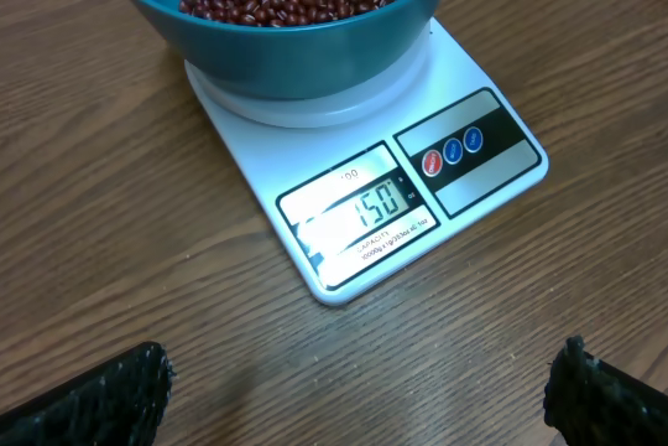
### In the wrist-mounted camera's picture, how far above or below the tool's aim does the bowl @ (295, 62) appear, in centimetres? Format: JSON Count down as positive.
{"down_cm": -6.0}

### How far off are the gripper fingertips from the white scale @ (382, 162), in centimetres? Format: JSON
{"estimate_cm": 13.7}

### how far ahead along the gripper direction is the bowl
In centimetres, please. Format: JSON
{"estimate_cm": 10.0}

